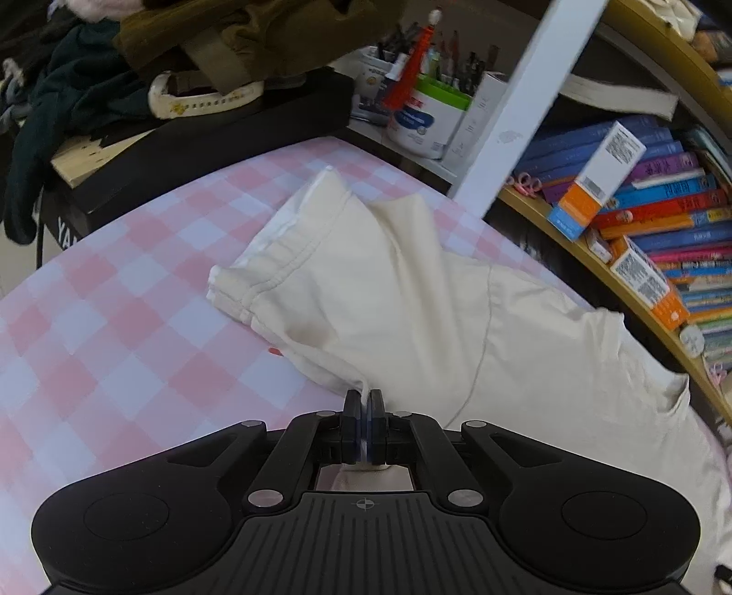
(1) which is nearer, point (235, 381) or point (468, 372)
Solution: point (235, 381)
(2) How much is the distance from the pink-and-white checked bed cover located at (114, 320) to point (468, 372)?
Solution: roughly 21.2 centimetres
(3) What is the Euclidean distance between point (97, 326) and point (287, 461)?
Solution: roughly 14.5 centimetres
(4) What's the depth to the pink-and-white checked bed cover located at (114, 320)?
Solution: roughly 14.7 centimetres
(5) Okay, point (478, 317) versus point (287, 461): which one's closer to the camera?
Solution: point (287, 461)
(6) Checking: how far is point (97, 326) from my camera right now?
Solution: roughly 14.1 centimetres
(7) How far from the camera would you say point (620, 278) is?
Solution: roughly 33.1 centimetres
